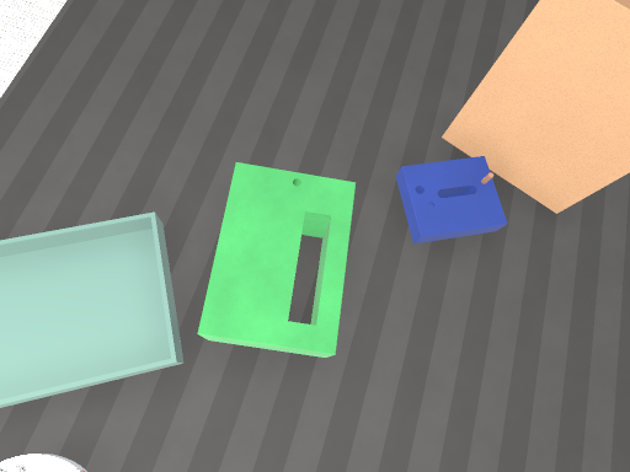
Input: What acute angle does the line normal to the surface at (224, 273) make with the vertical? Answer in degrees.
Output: 0°.
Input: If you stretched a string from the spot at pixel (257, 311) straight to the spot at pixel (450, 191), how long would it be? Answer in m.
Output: 0.28 m.
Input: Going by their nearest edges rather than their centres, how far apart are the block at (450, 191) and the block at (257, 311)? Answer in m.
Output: 0.07 m.
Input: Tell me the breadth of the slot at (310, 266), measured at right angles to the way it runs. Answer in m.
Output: 0.03 m.
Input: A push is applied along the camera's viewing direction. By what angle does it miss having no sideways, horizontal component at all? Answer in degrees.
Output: 19°.
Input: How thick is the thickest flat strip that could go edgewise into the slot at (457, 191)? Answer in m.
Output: 0.01 m.
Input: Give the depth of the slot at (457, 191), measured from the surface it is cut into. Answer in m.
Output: 0.02 m.
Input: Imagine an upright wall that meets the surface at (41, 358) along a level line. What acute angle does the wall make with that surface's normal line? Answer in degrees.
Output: 0°.
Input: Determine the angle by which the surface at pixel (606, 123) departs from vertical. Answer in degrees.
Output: 0°.
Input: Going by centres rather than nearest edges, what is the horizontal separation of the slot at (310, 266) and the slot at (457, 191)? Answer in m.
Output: 0.21 m.
